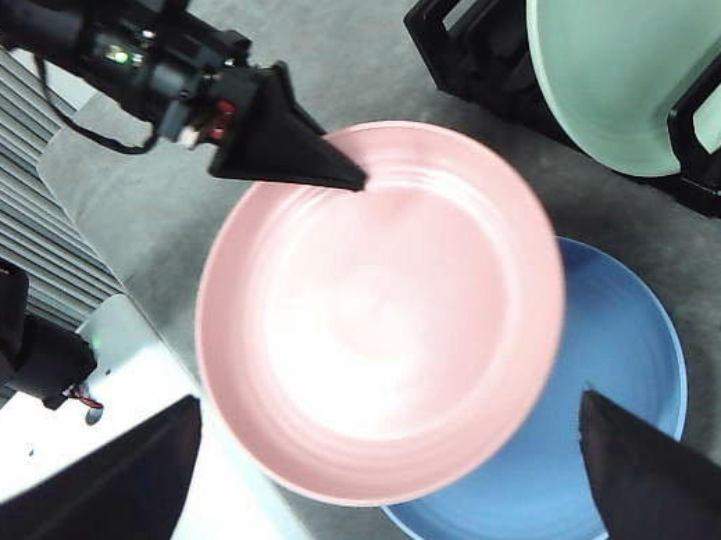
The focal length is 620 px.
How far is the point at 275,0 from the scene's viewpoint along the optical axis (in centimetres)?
74.2

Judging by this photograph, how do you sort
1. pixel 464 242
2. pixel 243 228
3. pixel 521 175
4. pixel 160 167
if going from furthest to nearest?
pixel 160 167 → pixel 521 175 → pixel 243 228 → pixel 464 242

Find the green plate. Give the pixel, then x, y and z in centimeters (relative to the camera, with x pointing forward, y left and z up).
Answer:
(643,45), at (36.6, -16.9, 13.4)

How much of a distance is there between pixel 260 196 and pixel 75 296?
5.254 ft

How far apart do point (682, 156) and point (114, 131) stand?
0.642m

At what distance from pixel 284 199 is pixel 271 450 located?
139 millimetres

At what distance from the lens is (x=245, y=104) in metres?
0.314

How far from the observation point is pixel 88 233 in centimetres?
68.6

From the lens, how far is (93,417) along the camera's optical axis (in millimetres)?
545

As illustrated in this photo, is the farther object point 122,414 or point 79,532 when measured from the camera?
point 122,414

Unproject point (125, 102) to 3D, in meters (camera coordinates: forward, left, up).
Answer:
(0.324, 0.119, 0.085)

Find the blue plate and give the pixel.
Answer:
(616,392)

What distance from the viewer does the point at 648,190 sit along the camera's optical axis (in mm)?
405

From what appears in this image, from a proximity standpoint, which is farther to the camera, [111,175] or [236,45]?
[111,175]

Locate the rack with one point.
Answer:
[477, 15]

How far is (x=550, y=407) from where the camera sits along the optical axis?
0.361 meters

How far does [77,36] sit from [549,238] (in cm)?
24.4

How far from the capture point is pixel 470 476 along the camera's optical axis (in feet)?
1.193

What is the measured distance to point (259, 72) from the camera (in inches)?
12.65

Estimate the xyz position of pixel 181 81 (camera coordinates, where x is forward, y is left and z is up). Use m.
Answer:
(0.312, 0.088, 0.093)
